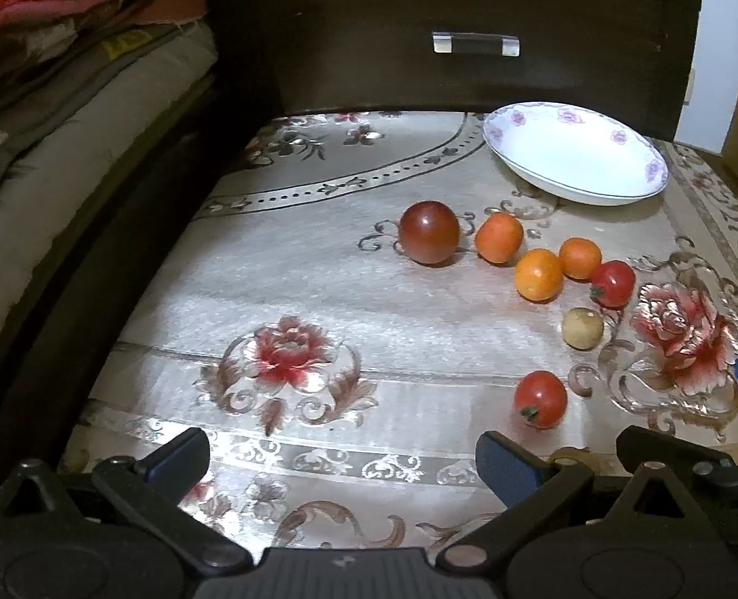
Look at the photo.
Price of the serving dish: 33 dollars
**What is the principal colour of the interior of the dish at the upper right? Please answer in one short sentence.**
The interior of the dish is principally white.

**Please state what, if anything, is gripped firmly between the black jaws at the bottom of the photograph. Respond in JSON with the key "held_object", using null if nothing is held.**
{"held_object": null}

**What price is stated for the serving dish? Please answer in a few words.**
33 dollars

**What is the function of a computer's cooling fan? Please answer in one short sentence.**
A cooling fan moves air through the computer to carry heat away from its components.

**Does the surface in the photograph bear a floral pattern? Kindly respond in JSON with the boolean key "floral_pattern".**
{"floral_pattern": true}

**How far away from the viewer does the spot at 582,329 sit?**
8.2 in

